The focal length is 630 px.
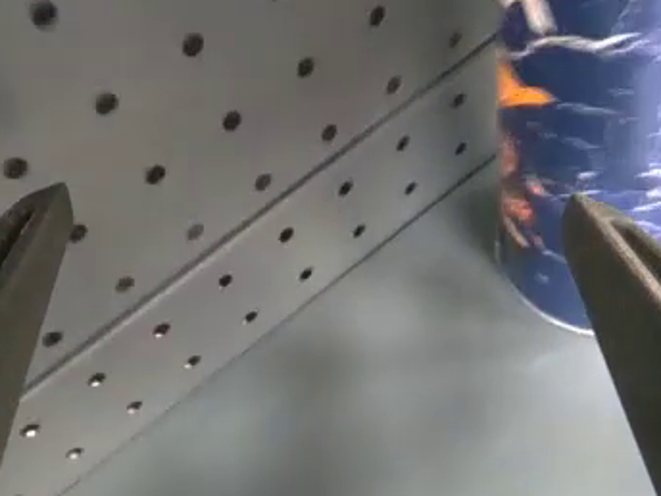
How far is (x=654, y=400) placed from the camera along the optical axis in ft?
0.330

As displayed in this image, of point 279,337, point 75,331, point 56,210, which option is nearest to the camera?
point 56,210

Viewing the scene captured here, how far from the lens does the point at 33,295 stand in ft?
0.342

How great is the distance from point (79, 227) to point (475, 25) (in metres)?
0.131

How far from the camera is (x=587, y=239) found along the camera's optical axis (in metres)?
0.121

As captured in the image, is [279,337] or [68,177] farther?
[279,337]

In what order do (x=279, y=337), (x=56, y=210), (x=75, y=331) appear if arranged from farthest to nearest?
(x=279, y=337)
(x=75, y=331)
(x=56, y=210)

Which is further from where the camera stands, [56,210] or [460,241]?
[460,241]

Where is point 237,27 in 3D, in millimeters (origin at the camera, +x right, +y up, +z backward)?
(-22, 51, -144)

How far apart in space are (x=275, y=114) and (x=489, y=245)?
0.107 metres

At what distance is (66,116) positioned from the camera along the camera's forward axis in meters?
0.130

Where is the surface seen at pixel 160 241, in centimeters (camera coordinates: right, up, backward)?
(-4.6, 0.2, -16.8)

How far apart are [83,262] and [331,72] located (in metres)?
0.082

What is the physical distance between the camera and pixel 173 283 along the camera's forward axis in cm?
17.9

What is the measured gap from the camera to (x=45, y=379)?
171mm

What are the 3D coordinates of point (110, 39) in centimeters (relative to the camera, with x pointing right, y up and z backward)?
(-4.5, 4.3, -12.6)

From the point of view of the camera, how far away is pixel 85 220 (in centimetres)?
14.9

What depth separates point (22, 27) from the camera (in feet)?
0.373

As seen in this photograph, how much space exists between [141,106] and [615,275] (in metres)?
0.102

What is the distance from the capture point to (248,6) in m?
0.143

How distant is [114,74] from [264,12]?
1.51 inches

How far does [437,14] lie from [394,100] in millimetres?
27
